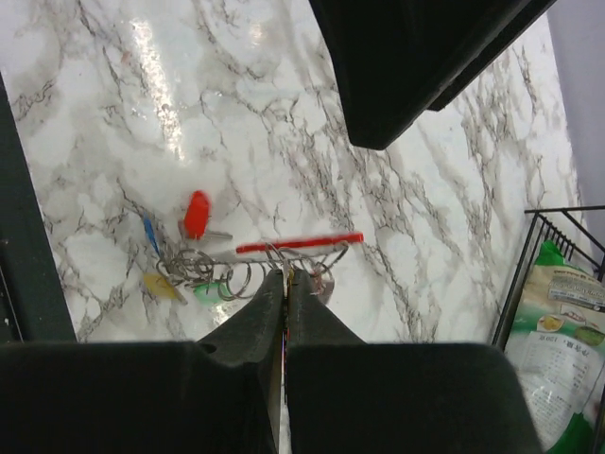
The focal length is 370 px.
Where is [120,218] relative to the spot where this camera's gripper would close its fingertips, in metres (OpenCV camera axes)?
(-0.150, -0.029, 0.164)

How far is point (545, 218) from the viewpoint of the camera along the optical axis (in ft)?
1.697

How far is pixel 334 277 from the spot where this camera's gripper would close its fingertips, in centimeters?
25.2

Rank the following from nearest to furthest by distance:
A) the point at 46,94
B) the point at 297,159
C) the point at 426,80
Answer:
1. the point at 426,80
2. the point at 46,94
3. the point at 297,159

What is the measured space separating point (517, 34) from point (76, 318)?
337 millimetres

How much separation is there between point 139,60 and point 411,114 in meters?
0.311

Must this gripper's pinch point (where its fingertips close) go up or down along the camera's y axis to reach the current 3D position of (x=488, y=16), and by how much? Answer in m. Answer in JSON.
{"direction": "up", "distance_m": 0.060}

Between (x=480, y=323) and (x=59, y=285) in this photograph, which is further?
(x=480, y=323)

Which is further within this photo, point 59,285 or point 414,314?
point 414,314

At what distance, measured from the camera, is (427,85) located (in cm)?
8.7

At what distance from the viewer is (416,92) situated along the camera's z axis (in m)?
0.090

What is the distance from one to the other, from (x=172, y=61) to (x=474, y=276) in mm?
428

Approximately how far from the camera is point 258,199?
36.4cm

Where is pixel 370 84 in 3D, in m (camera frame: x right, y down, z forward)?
(0.017, -0.038, 0.097)

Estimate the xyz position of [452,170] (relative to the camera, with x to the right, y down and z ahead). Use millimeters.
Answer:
(188, -74, 472)

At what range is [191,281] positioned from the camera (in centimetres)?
33.5

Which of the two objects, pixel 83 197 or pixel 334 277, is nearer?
pixel 83 197

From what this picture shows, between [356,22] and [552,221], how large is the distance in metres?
0.578

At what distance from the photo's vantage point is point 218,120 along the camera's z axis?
0.351m

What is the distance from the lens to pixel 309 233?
1.267 ft

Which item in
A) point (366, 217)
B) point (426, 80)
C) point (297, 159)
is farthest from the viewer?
point (366, 217)

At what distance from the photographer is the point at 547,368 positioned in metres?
0.398

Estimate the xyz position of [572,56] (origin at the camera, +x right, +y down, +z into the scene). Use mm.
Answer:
(408, -263, 559)

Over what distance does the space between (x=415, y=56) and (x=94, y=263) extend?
0.998 feet

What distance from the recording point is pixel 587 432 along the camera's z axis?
373 millimetres

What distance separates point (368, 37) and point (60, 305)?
31.5 cm

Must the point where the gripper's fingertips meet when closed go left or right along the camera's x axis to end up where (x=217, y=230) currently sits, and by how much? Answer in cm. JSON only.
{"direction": "left", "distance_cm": 7.5}
